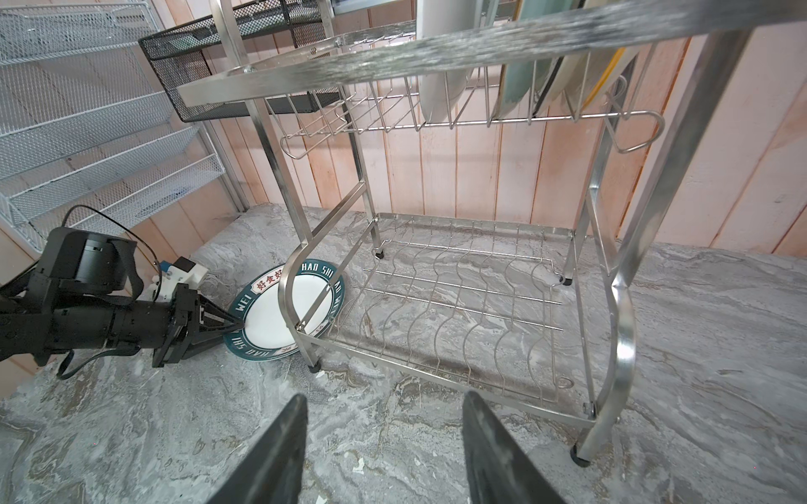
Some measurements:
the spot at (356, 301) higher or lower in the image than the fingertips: higher
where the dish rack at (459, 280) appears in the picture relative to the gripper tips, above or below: above
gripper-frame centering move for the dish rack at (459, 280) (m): right: 0.118 / down: 0.170
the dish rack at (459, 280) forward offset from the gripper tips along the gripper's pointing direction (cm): 34.3
